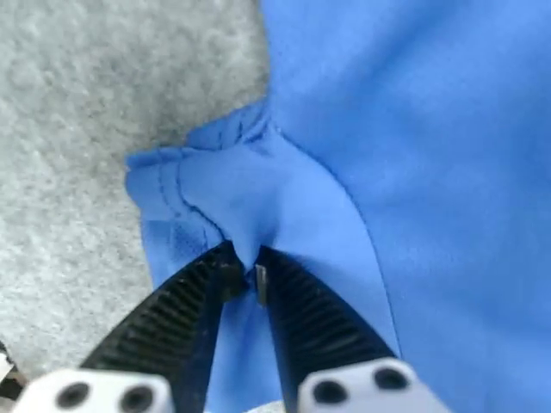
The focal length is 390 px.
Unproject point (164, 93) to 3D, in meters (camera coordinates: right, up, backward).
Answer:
(-0.025, 0.025, -0.093)

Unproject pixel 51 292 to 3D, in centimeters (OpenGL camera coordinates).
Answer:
(-8.2, -3.5, -14.8)

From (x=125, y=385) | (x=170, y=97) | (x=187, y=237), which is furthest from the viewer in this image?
(x=187, y=237)

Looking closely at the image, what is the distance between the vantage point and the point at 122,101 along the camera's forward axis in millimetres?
96

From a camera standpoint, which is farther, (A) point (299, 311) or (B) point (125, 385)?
(A) point (299, 311)

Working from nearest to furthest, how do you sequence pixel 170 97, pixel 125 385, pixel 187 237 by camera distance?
pixel 125 385 → pixel 170 97 → pixel 187 237

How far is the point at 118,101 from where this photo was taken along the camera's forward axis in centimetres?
9.6

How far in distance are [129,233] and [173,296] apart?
0.03m

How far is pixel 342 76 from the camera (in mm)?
82

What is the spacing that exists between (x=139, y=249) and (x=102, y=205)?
0.02m

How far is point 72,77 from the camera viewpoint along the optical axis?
0.311ft

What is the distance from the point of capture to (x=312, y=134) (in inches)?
3.62

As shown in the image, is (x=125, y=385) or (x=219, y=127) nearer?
(x=125, y=385)

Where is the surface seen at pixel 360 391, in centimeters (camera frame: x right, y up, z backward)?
(1.7, -3.6, -7.4)

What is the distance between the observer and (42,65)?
3.71 inches

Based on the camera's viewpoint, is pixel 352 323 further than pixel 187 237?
No

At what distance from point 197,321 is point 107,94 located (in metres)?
0.06

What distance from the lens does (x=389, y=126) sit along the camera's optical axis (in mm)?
88

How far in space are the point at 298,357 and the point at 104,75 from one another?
79 mm

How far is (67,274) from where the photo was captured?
0.14 meters

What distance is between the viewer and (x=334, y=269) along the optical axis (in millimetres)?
115

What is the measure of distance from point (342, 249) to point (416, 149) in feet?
0.12
